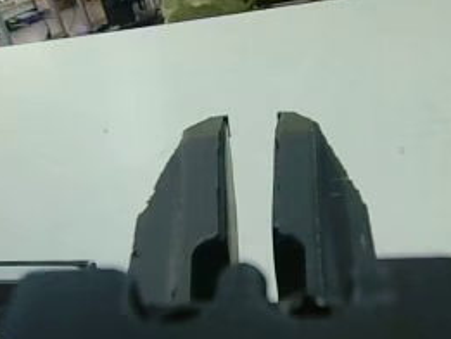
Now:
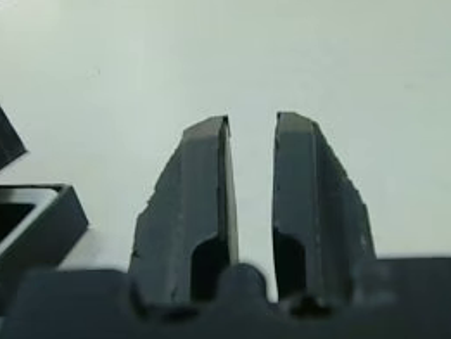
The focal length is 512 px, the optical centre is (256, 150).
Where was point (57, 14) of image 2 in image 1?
[55, 65]
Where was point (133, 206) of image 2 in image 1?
hidden
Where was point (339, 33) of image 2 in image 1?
[331, 90]
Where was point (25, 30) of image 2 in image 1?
[23, 82]
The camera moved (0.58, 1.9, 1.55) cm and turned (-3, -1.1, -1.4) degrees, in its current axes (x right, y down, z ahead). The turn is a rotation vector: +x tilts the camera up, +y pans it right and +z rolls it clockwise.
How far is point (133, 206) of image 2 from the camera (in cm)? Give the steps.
Same point in image 1: hidden, so can't triangulate
Depth by eye ≈ 21.5 cm
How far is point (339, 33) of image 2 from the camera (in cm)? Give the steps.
Same point in image 1: (331, 90)
Lens distortion: small
With the camera's turn undone = (331, 90) rotated by (3, 1.1, 1.4) degrees = (343, 64)
Parallax in y = 64 - 33 = 31 px
Pixels from centre = 64 - 150 = -86 px
Depth = (focal length × move down - pixels from centre × move ahead) / parallax = (512 × 1.9 - (-86) × 1.55) / 31 = (972.8 - (-133.3)) / 31 = 1106.1 / 31 = 35.7 cm
